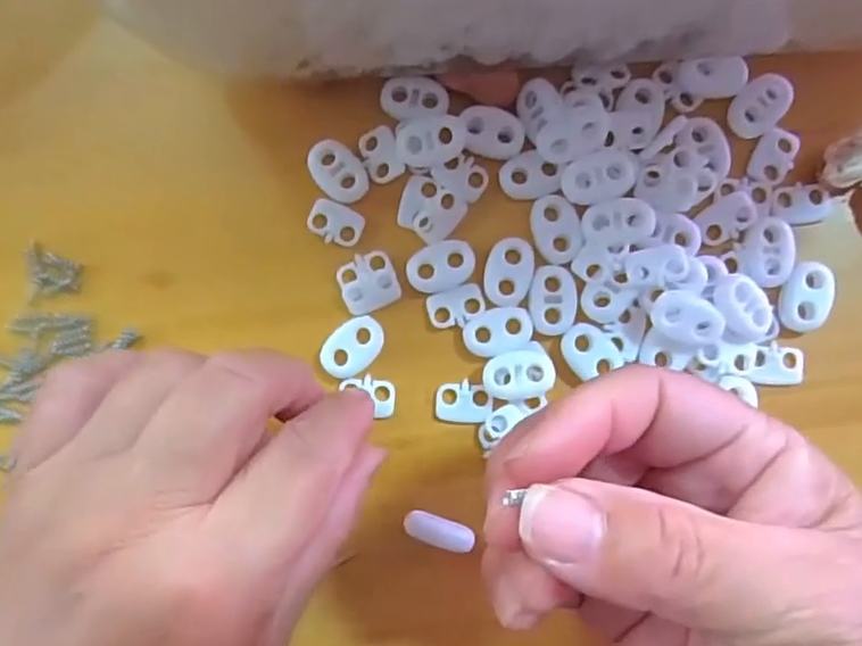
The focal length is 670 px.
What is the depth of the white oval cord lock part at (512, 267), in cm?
21.5
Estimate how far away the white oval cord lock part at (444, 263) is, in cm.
21.6
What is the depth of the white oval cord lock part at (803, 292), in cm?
20.9
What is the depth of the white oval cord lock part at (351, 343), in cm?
21.7
